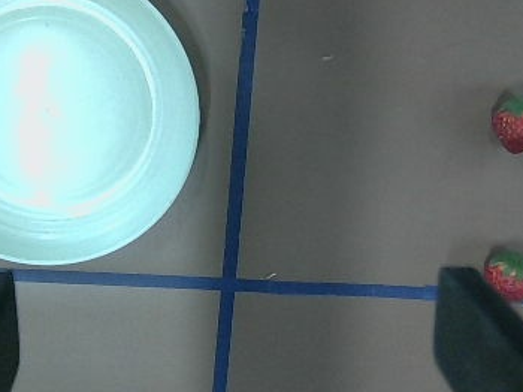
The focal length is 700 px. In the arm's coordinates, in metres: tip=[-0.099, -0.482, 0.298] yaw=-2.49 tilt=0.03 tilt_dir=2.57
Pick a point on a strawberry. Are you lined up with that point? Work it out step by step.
Strawberry: at (519, 117)
Where the gripper would land: (198, 66)
Gap right in the image ≈ 0.197 m
Gap up in the image ≈ -0.031 m
Image right, in the arm's axes = (cos(yaw), sin(yaw)) = (cos(-2.49), sin(-2.49)) = (-0.795, -0.606)
Image up, in the arm's axes = (-sin(yaw), cos(yaw)) = (0.606, -0.795)
Move = gap right * image right + gap up * image up = 0.197 * (-0.795, -0.606) + (-0.031) * (0.606, -0.795) = (-0.175, -0.095) m
New position = tip + move = (-0.099, -0.482) + (-0.175, -0.095) = (-0.274, -0.577) m
Distance to move = sqrt((-0.175)^2 + (-0.095)^2) = 0.199 m
Lined up (within 0.02 m)? 0.199 >= 0.02, so no
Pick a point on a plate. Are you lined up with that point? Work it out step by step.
Plate: at (41, 100)
Where the gripper would land: (198, 66)
Gap right in the image ≈ -0.101 m
Gap up in the image ≈ -0.021 m
Image right, in the arm's axes = (cos(yaw), sin(yaw)) = (cos(-2.49), sin(-2.49)) = (-0.795, -0.606)
Image up, in the arm's axes = (-sin(yaw), cos(yaw)) = (0.606, -0.795)
Move = gap right * image right + gap up * image up = -0.101 * (-0.795, -0.606) + (-0.021) * (0.606, -0.795) = (0.068, 0.078) m
New position = tip + move = (-0.099, -0.482) + (0.068, 0.078) = (-0.031, -0.404) m
Distance to move = sqrt(0.068^2 + 0.078^2) = 0.103 m
Lined up (within 0.02 m)? 0.103 >= 0.02, so no
